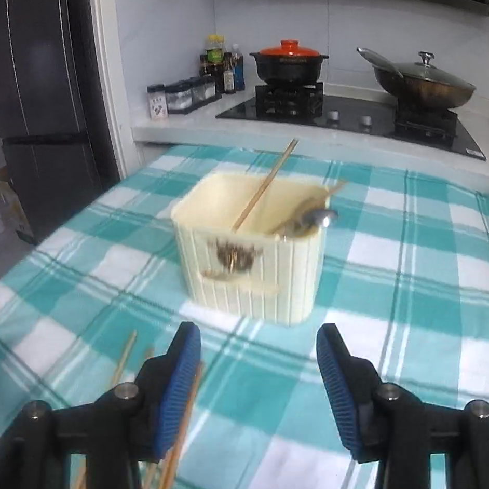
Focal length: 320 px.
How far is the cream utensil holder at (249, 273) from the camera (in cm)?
33.5
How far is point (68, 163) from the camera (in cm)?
100.9
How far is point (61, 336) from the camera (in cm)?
34.9
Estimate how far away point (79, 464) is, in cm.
22.1
